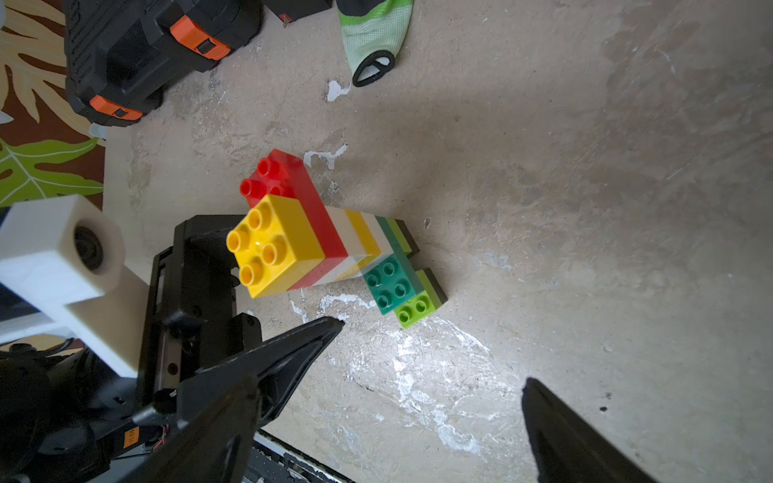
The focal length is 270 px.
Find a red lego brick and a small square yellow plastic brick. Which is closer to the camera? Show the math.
Red lego brick: pixel (280, 176), depth ≈ 14.3 cm
Small square yellow plastic brick: pixel (275, 247), depth ≈ 11.3 cm
Comparison: 11.3 < 14.3
Closer: small square yellow plastic brick
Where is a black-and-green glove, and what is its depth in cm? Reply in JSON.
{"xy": [374, 21], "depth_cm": 25.3}
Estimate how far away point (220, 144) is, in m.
0.378
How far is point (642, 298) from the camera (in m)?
0.180
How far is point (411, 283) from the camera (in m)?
0.192
